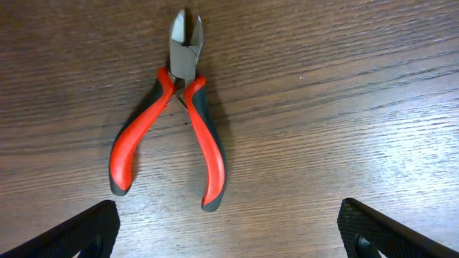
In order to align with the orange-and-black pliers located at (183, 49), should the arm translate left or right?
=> left
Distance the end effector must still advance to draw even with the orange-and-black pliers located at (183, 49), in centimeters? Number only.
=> 4
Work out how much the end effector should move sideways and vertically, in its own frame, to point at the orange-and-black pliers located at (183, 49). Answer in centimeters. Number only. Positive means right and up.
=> -2, 6
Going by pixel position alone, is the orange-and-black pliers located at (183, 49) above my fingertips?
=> yes
